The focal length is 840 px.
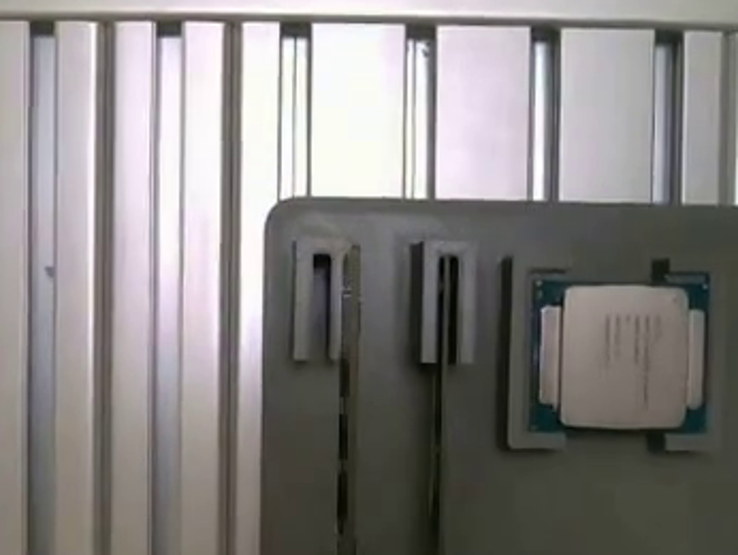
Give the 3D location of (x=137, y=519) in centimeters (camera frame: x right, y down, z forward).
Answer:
(-7.3, 7.7, 25.5)

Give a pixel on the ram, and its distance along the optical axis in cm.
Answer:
(346, 472), 26.1 cm

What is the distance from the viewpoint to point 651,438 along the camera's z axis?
0.273 metres

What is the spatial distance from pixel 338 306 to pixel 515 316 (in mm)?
54

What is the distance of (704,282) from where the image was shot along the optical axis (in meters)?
0.269

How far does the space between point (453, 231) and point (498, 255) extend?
1.6 cm

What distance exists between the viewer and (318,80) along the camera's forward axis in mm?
275

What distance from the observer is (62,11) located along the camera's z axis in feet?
0.874

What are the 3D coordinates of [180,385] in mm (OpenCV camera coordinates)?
(-60, 34, 262)

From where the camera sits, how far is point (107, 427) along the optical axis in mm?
258

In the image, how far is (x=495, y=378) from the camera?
26.8cm

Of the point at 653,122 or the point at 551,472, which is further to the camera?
the point at 653,122

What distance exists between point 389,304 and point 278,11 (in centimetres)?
10.0

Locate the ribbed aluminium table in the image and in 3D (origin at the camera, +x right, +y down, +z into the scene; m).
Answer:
(90, 261), at (-0.089, -0.005, 0.261)

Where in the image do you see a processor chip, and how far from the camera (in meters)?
(621, 355), 0.260 meters

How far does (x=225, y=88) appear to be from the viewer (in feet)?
0.893

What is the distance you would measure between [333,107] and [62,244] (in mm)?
97

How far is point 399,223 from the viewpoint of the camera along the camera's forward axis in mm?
269
